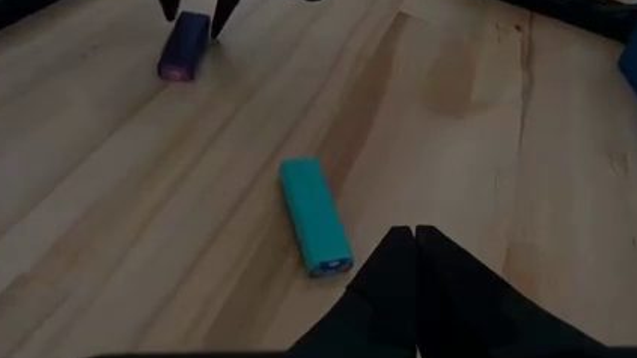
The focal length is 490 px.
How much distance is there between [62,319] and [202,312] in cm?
6.0

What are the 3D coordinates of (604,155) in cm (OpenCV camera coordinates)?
(23.6, -1.9, 37.7)

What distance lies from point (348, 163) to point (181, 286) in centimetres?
13.4

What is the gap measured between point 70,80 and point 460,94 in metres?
0.296

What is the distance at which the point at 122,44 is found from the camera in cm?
38.6

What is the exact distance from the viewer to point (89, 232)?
10.53 inches

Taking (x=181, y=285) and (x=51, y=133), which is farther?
(x=51, y=133)

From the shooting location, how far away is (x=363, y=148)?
342 mm

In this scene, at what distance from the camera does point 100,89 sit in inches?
13.63

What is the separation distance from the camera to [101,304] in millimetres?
242

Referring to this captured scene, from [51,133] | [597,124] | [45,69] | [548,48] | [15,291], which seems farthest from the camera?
[548,48]

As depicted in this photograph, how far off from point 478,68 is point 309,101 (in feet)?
0.581

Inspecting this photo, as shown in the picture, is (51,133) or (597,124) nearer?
(51,133)

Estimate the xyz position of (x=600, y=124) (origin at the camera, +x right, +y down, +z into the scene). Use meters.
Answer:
(0.252, -0.049, 0.410)

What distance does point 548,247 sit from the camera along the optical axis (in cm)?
30.2

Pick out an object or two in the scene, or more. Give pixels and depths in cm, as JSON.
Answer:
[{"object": "cyan block", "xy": [315, 218], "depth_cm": 27.7}]

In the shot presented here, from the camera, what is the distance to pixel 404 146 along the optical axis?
1.149 ft

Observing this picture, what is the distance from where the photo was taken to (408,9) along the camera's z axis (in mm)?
502
